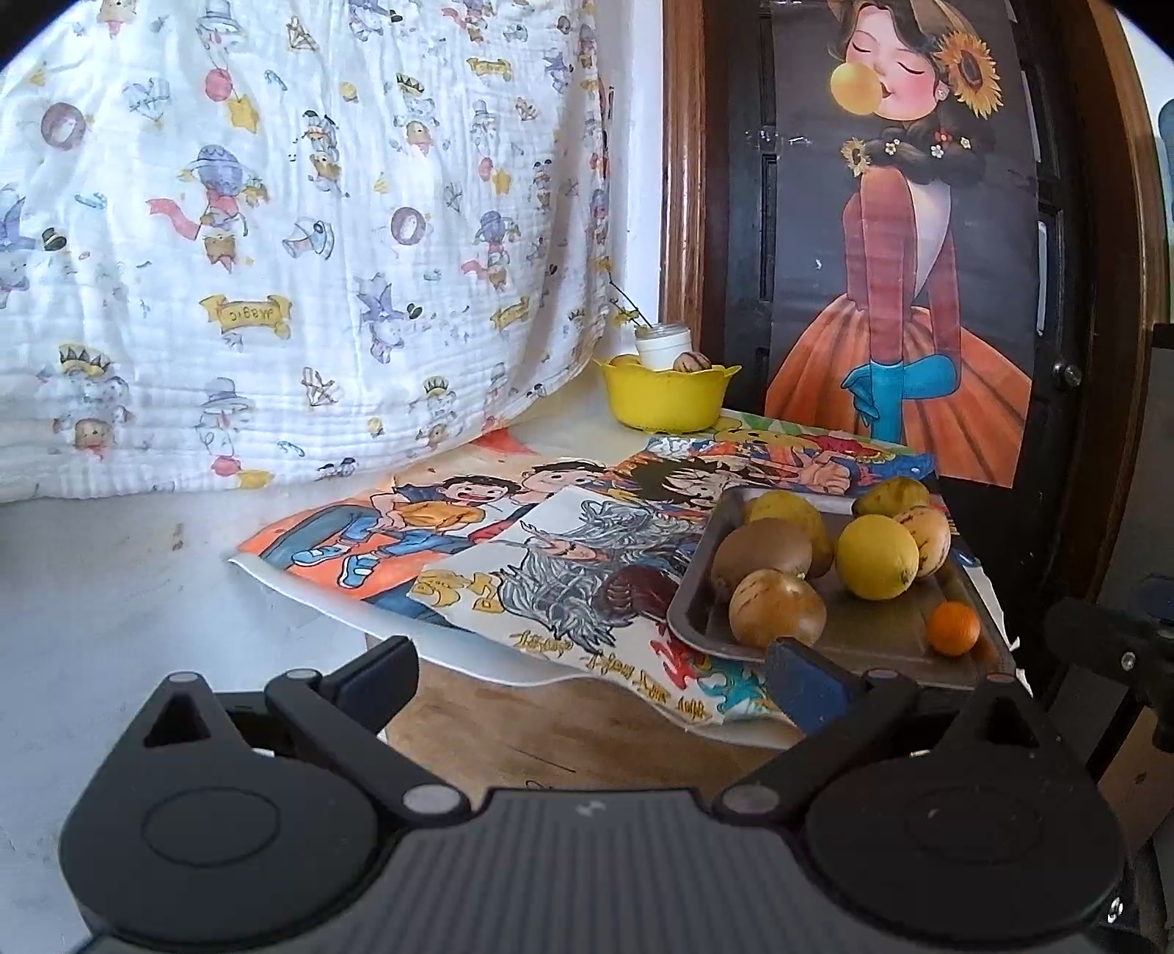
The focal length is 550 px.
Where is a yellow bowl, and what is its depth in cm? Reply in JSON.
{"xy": [674, 402], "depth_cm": 73.1}
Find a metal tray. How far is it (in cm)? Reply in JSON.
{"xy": [866, 634], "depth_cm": 28.6}
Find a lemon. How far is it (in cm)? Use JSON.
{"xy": [878, 558], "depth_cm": 30.7}
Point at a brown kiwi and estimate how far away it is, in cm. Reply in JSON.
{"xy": [764, 544], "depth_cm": 30.4}
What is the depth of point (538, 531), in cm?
41.3
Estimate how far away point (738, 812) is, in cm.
5.7
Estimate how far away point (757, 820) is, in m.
0.056
